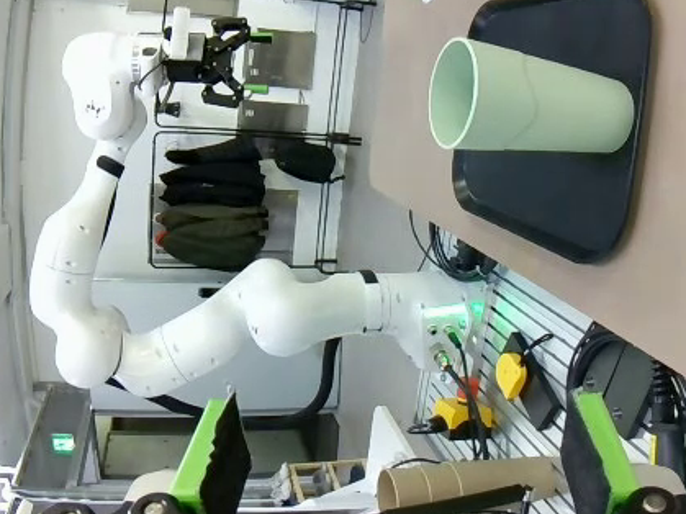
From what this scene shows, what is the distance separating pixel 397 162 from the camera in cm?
102.1

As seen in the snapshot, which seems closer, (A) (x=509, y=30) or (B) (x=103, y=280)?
(A) (x=509, y=30)

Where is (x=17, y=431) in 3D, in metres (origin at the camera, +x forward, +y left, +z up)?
(4.171, 2.641, -1.401)

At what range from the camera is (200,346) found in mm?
963

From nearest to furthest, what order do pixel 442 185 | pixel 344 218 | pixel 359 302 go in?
1. pixel 442 185
2. pixel 359 302
3. pixel 344 218

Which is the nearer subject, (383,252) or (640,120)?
(640,120)

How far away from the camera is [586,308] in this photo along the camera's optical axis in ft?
1.703

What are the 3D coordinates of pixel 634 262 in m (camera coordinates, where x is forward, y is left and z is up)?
(0.455, -0.242, -0.006)

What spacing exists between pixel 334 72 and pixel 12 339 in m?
3.266

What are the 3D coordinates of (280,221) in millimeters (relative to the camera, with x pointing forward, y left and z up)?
(4481, 472, 264)

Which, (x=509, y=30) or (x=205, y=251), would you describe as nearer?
(x=509, y=30)

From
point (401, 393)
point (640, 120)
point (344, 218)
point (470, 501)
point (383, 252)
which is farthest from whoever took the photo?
point (344, 218)

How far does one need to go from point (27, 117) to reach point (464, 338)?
421.3 cm

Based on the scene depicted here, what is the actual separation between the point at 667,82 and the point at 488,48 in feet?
0.493

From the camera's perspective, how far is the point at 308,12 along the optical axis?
4152mm

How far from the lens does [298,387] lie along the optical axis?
4.536 metres

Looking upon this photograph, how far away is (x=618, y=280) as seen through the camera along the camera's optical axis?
0.476 metres

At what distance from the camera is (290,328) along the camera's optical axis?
943 mm

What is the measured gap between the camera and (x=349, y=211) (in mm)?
4399

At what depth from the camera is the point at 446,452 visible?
3.541 ft

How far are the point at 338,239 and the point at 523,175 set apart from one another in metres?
4.020

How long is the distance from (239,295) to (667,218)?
70.3cm

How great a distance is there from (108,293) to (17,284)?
873 millimetres
